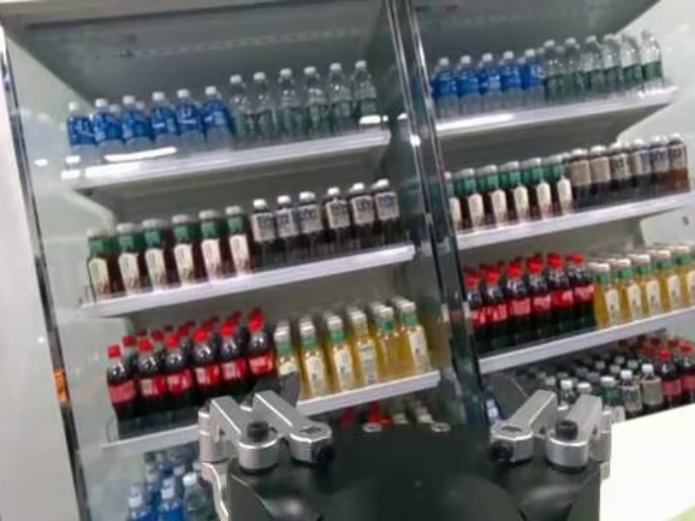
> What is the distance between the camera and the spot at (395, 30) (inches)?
50 in
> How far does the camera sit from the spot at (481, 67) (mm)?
1414 mm
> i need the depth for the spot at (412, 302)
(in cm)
140 cm
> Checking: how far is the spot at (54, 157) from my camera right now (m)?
1.23 m
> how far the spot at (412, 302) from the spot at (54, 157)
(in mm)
1040 mm
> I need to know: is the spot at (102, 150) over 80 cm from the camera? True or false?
true
